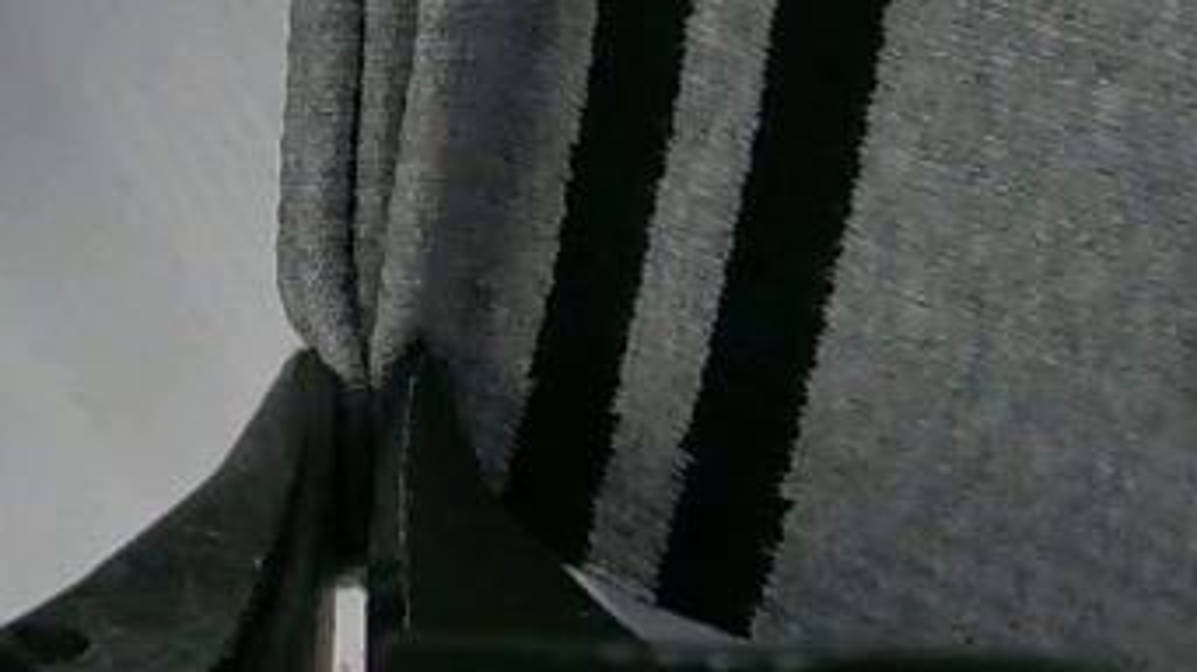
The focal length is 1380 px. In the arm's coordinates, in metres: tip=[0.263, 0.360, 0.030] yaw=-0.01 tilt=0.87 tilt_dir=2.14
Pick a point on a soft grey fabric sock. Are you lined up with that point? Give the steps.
Soft grey fabric sock: at (953, 190)
Spot straight below the gripper: (457, 350)
Offset right in the picture ≈ 0.056 m
Offset up in the picture ≈ 0.025 m
Picture right, in the arm's axes = (cos(yaw), sin(yaw)) = (cos(-0.01), sin(-0.01)) = (1.000, -0.010)
Picture up, in the arm's axes = (-sin(yaw), cos(yaw)) = (0.010, 1.000)
Move = offset right * picture right + offset up * picture up = 0.056 * (1.000, -0.010) + 0.025 * (0.010, 1.000) = (0.056, 0.024) m
Target = tip + move = (0.263, 0.360) + (0.056, 0.024) = (0.319, 0.384) m
Distance to move = sqrt(0.056^2 + 0.024^2) = 0.061 m
Lined up (within 0.02 m)? 0.061 >= 0.02, so no
